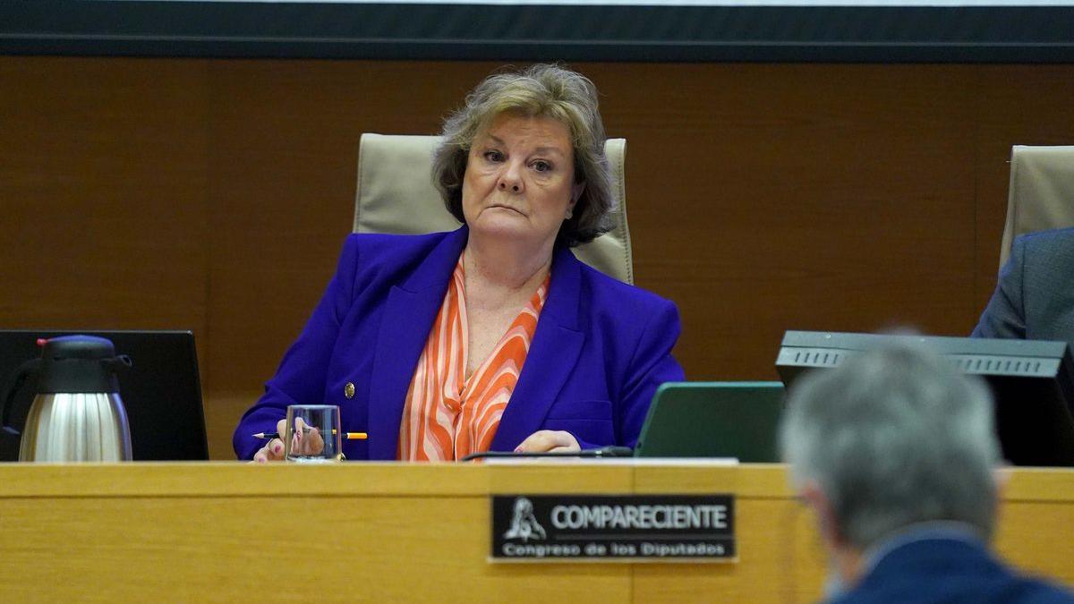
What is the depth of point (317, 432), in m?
9.99
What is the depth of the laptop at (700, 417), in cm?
972.6
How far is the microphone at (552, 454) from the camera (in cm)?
983.1
